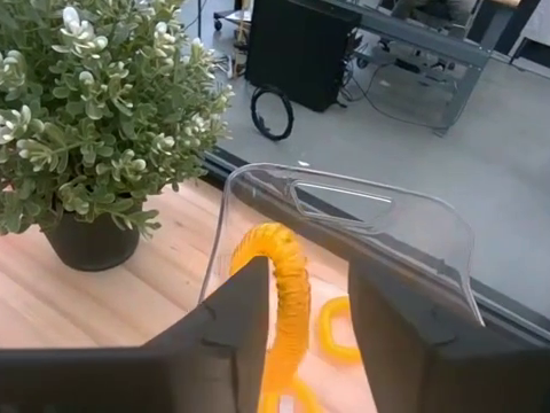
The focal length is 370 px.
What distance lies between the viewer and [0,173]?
0.541 ft

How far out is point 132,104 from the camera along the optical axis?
18.2 centimetres

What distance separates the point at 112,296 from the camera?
280 mm

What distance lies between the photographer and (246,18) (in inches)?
108.61

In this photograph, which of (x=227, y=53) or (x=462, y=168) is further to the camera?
(x=227, y=53)

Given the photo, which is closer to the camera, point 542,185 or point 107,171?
point 107,171

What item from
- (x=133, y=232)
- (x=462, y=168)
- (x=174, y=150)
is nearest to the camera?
(x=174, y=150)

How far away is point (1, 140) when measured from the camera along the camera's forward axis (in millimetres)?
142

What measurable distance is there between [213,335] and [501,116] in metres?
3.368

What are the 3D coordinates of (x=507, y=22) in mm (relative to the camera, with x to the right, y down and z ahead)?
(1281, -1014, 2035)

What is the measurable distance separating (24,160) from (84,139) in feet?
0.086

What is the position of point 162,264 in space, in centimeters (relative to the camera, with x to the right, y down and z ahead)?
(-9.4, 4.8, 30.9)

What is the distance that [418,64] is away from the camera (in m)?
2.596

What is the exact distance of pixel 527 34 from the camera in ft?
11.933

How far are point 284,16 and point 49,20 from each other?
2.217 m

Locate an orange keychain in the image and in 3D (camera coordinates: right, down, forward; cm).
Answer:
[285,286], at (0.3, 2.3, 10.7)

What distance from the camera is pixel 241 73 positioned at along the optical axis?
99.53 inches

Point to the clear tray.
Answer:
[416,234]

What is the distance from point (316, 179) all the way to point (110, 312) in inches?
7.06
